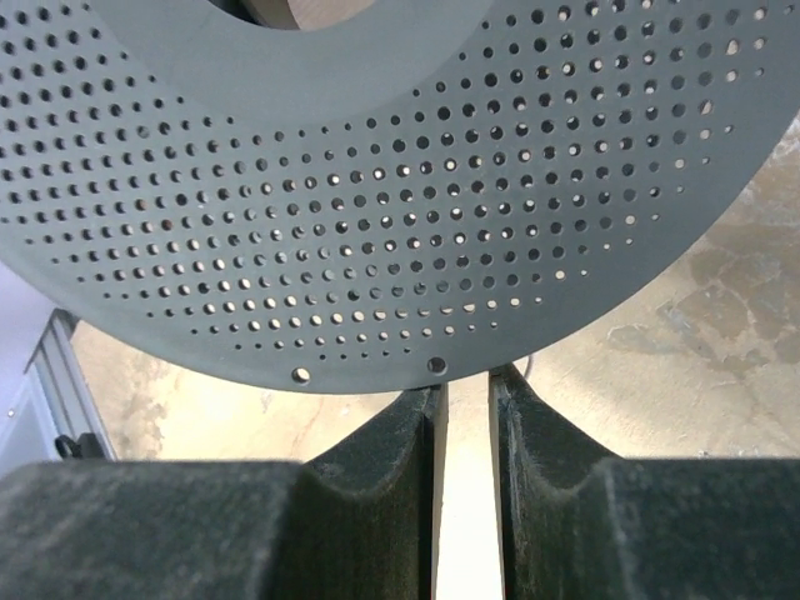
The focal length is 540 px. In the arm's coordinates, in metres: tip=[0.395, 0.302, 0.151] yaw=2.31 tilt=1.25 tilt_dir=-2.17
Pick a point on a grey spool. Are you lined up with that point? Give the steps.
Grey spool: pixel (343, 206)
Spot straight below the gripper: (466, 364)
Offset right in the image ≈ 0.012 m, after correcting for the viewing angle (in raw pixels, the point is left of the landing spot)
Offset up in the image ≈ 0.020 m
Image right, in the arm's axes = (cos(yaw), sin(yaw)) = (cos(2.31), sin(2.31)) = (-0.674, 0.739)
Image up, in the arm's axes = (-sin(yaw), cos(yaw)) = (-0.739, -0.674)
Move = offset right · image right + offset up · image up = 0.012 · (-0.674, 0.739) + 0.020 · (-0.739, -0.674) = (-0.023, -0.005) m
Target = tip + move = (0.395, 0.302) + (-0.023, -0.005) = (0.372, 0.297) m
Length of the move = √((-0.023)² + (-0.005)²) = 0.024 m
Lined up (within 0.02 m)? 0.024 ≥ 0.02, so no
